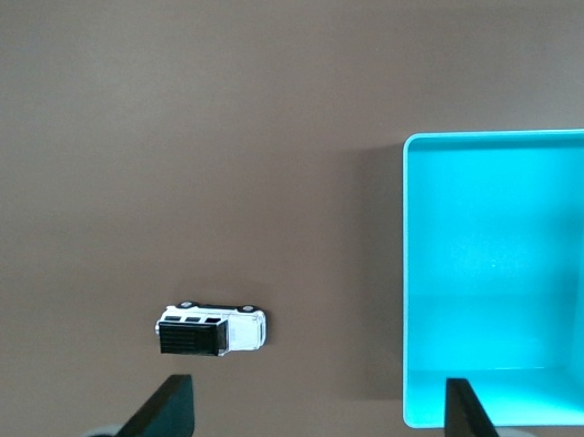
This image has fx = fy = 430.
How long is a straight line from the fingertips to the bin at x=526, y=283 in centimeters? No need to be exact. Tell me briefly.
44 cm in a straight line.
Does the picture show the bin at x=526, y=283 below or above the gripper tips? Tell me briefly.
In the picture, the bin at x=526, y=283 is above the gripper tips.
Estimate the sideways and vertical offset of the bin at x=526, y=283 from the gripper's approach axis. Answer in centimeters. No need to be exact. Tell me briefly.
You'd move 23 cm right and 5 cm down.
